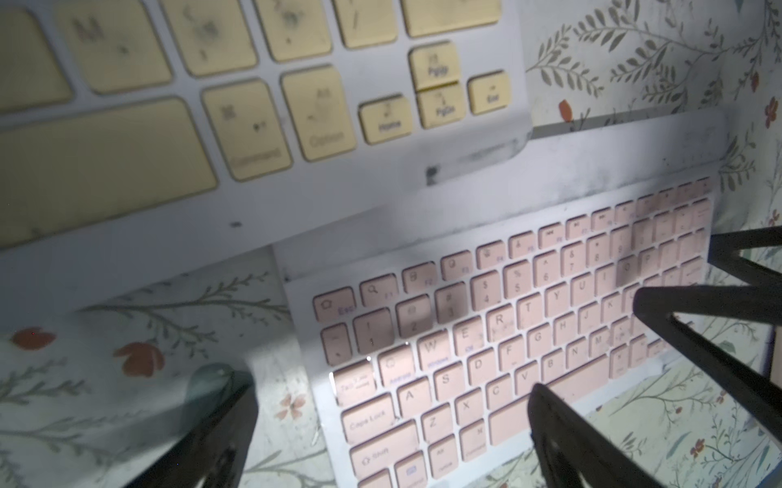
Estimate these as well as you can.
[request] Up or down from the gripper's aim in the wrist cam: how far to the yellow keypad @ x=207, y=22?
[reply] Around 10.1 cm up, I think.
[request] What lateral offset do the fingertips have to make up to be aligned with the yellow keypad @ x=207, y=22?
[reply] From here, 3.7 cm left.
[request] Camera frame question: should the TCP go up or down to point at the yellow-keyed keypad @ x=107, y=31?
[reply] Go up to aim at the yellow-keyed keypad @ x=107, y=31.
